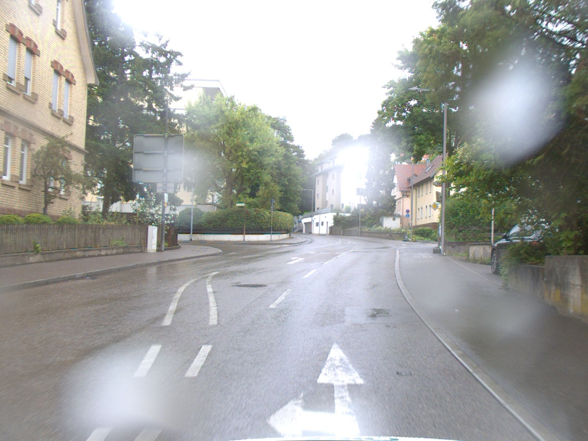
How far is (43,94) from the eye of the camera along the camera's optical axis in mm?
22563

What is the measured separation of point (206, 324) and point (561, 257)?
618 centimetres

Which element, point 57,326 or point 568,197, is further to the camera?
point 568,197

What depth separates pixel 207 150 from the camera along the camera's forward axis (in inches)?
1809

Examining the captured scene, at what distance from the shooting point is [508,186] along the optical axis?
12.0 meters

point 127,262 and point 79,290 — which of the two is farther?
point 127,262

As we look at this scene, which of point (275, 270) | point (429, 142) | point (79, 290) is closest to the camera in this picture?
point (79, 290)

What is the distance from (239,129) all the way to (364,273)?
32138mm

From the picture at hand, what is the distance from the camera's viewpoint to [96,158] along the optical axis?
30.3 meters

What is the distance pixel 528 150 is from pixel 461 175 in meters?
1.98

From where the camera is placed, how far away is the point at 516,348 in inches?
273

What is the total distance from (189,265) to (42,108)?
26.3ft

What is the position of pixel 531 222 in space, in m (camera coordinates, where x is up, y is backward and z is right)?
(-0.05, -12.63, 5.15)

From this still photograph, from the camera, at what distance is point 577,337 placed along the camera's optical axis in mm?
7671

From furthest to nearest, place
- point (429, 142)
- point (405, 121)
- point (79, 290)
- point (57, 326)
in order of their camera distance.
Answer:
1. point (405, 121)
2. point (429, 142)
3. point (79, 290)
4. point (57, 326)

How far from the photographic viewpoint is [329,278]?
1661 cm

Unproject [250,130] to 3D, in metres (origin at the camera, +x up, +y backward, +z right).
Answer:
(6.68, -46.43, -3.39)

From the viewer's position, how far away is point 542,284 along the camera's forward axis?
1111 cm

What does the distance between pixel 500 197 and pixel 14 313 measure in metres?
9.26

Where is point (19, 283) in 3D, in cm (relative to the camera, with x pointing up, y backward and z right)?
(-137, -1389, -627)

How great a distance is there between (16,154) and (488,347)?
19046 mm

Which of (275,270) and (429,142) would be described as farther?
(429,142)

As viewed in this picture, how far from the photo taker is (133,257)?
74.8ft
